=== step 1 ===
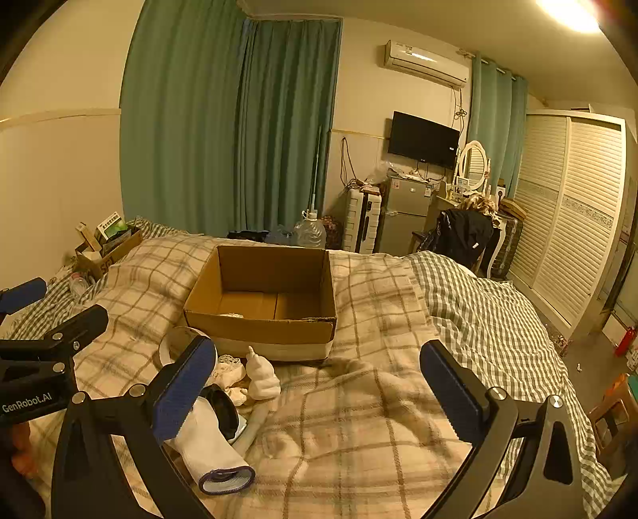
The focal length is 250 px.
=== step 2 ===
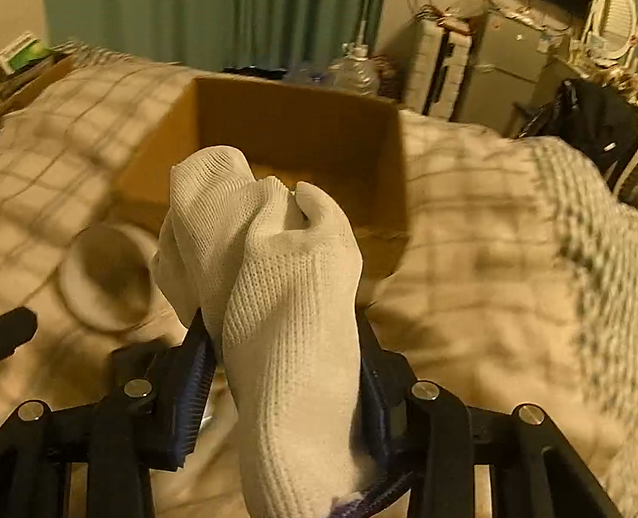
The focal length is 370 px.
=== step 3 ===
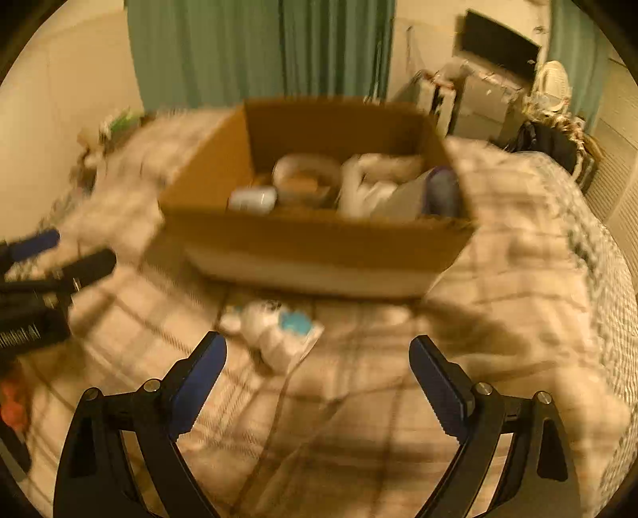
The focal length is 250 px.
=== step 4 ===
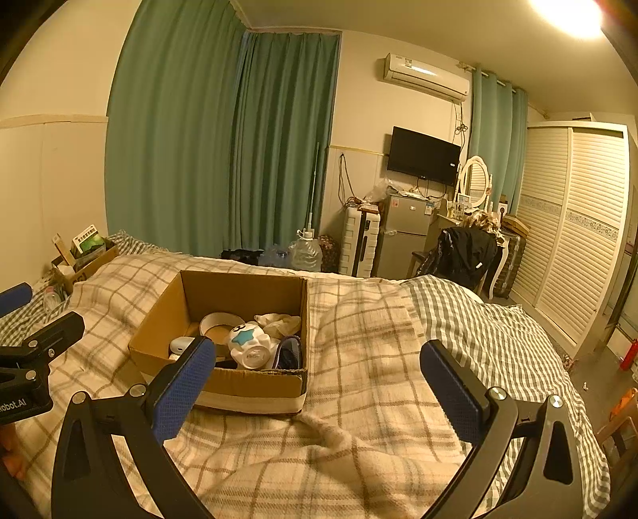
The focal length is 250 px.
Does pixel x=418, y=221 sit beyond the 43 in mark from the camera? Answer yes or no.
yes
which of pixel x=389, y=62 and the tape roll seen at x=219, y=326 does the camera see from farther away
pixel x=389, y=62
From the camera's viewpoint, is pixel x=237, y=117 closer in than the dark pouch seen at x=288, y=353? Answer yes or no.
no
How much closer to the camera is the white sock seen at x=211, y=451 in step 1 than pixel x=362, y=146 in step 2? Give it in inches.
9.7 in
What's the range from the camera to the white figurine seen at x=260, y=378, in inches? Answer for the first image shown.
approx. 12.1 in
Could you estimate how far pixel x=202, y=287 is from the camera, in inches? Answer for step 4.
approx. 15.3 in
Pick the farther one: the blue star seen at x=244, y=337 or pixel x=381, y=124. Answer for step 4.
pixel x=381, y=124
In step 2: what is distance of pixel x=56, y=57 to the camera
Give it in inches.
approx. 18.9 in
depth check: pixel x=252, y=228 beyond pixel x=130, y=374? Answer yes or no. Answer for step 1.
yes
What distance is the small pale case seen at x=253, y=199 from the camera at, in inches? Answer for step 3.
approx. 9.8 in
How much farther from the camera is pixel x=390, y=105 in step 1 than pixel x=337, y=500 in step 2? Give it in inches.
74.4 in
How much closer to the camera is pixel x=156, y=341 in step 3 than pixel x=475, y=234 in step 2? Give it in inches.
8.0 in
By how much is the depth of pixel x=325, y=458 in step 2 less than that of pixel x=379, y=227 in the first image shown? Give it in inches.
82.5 in
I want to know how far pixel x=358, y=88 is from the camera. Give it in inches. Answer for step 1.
approx. 75.4 in
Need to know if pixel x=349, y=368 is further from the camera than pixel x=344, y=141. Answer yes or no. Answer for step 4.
no
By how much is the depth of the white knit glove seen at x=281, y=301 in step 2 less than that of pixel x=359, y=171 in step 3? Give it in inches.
6.3 in
